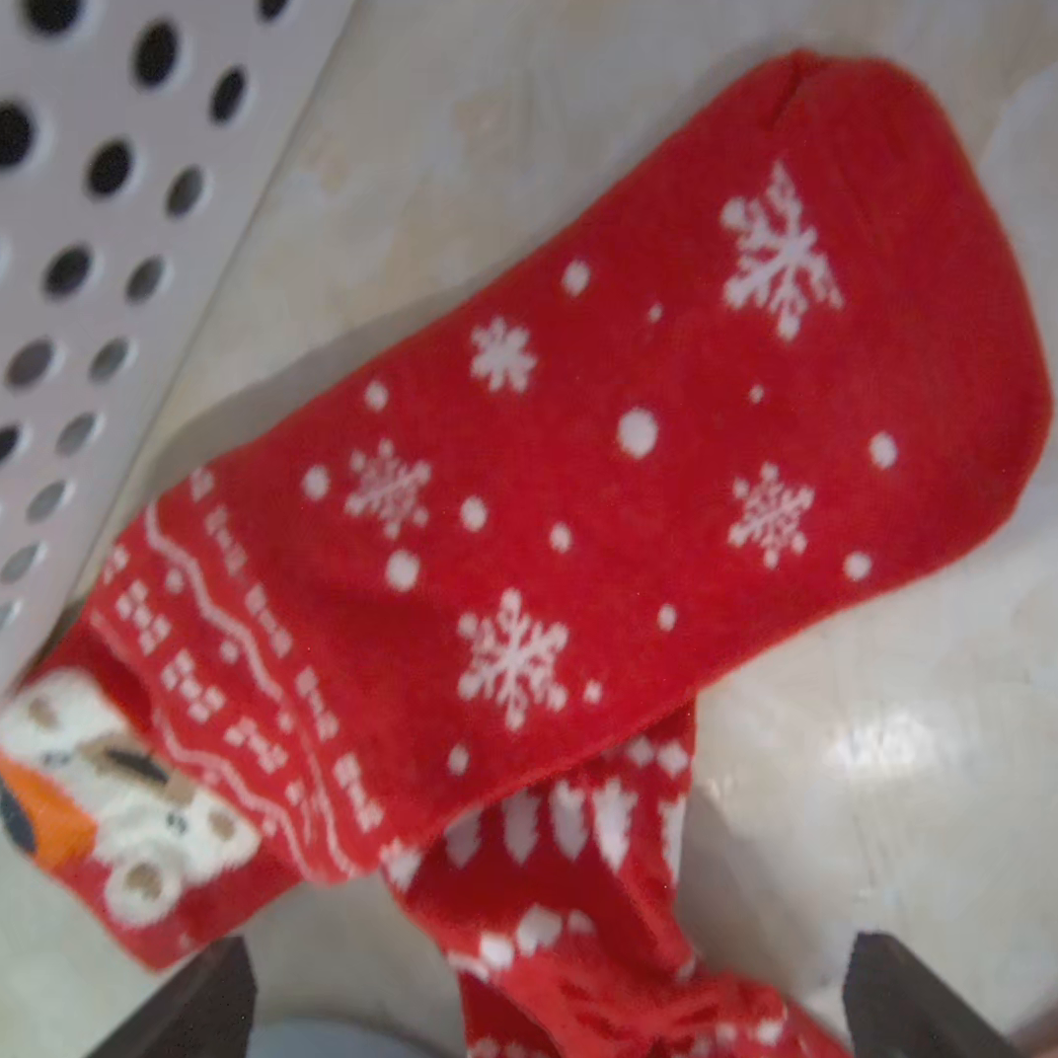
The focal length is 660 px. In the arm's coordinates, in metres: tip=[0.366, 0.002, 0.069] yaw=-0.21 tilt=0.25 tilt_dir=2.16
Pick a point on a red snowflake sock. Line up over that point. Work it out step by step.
Red snowflake sock: pixel (595, 477)
Going straight down, the gripper lands at: (591, 801)
Gap right in the picture ≈ -0.002 m
Gap up in the picture ≈ 0.057 m
Picture right, in the arm's axes = (cos(yaw), sin(yaw)) = (cos(-0.21), sin(-0.21)) = (0.978, -0.208)
Picture up, in the arm's axes = (-sin(yaw), cos(yaw)) = (0.208, 0.978)
Move = gap right × picture right + gap up × picture up = -0.002 × (0.978, -0.208) + 0.057 × (0.208, 0.978) = (0.010, 0.056) m
Target = tip + move = (0.366, 0.002) + (0.010, 0.056) = (0.376, 0.058) m
Length of the move = √(0.010² + 0.056²) = 0.057 m
Lined up to begin with (within 0.02 m)? 0.057 ≥ 0.02, so no
